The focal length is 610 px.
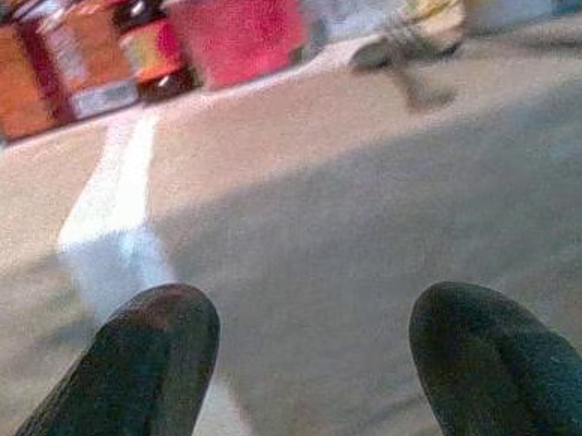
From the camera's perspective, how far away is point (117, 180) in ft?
0.983

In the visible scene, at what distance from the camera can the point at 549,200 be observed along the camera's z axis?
0.260 m

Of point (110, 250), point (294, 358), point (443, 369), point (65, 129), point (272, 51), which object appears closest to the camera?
point (443, 369)

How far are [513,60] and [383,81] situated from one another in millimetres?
70

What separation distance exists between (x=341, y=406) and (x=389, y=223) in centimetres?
9.3

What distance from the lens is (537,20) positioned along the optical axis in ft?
1.197

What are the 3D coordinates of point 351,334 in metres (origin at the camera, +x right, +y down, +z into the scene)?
(0.026, 0.052, 0.268)

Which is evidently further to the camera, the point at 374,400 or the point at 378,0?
the point at 378,0

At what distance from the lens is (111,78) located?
0.618 metres

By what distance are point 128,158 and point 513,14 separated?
0.797 feet

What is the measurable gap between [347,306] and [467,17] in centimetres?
23.0

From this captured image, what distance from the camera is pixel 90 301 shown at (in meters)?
0.237

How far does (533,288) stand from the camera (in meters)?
0.275

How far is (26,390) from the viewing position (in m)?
0.238

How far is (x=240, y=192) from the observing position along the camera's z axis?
238 mm

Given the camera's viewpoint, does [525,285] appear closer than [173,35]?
Yes

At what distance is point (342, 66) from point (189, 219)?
22.8 centimetres

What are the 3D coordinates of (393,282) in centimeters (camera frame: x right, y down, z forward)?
(4.4, 2.8, 26.2)

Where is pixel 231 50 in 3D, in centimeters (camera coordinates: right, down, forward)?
(-5.0, -13.8, 50.5)

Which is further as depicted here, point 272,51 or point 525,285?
point 272,51

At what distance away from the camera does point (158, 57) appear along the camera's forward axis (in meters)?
0.573

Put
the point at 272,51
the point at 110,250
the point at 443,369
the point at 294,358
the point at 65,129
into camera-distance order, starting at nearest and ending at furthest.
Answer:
the point at 443,369 → the point at 110,250 → the point at 294,358 → the point at 272,51 → the point at 65,129
